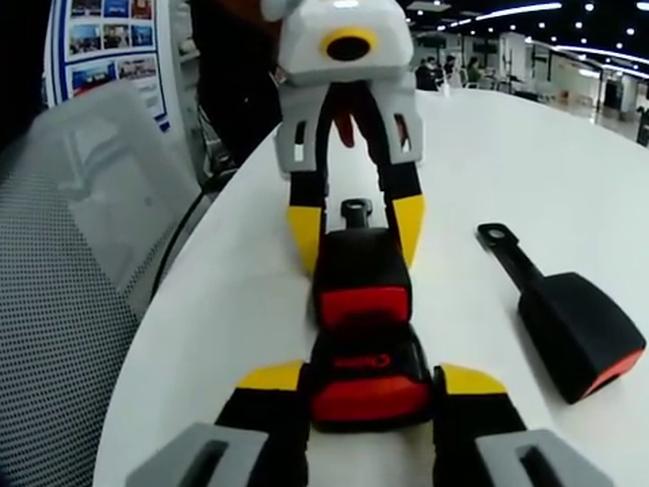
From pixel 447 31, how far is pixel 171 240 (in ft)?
22.610

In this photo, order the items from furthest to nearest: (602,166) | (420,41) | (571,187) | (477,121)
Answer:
(420,41) > (477,121) > (602,166) > (571,187)

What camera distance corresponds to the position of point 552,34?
320.9 cm

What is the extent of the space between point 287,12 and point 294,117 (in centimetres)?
6.9

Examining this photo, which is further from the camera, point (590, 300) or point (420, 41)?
point (420, 41)

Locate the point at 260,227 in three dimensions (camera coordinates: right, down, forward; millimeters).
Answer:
(-58, -15, 258)

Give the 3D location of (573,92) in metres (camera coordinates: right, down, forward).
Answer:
(4.711, -3.014, 3.402)

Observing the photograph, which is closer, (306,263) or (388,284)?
(388,284)

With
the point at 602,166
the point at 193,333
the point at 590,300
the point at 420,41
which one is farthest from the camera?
the point at 420,41

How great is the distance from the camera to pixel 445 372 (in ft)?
0.315

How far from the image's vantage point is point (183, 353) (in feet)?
0.494

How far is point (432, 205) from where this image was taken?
25.2 cm

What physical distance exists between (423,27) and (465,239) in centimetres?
689.9

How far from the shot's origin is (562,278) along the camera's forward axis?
0.120 meters

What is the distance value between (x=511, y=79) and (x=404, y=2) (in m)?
2.706

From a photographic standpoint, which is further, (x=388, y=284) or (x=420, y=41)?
(x=420, y=41)

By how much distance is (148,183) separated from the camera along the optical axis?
252 mm

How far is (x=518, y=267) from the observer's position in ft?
0.528

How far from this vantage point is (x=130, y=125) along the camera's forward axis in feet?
0.769

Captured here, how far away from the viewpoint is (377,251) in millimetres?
158

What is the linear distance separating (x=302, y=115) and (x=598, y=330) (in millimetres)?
206

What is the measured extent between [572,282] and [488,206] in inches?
5.43

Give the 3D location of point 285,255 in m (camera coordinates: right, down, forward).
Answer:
(-0.030, 0.009, 0.218)
